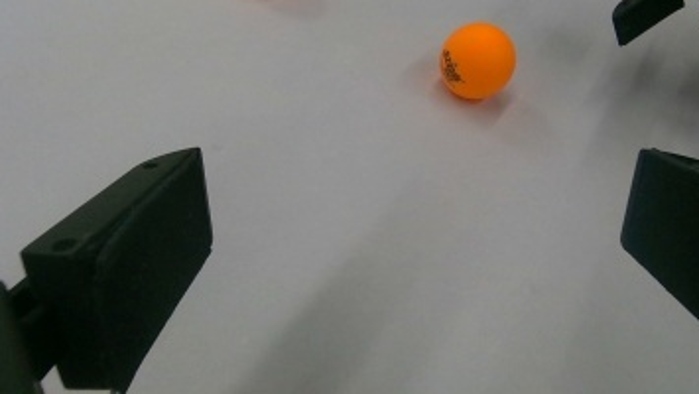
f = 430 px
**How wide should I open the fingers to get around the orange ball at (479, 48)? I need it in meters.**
About 0.038 m

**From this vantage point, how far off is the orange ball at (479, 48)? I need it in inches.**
About 8.4 in

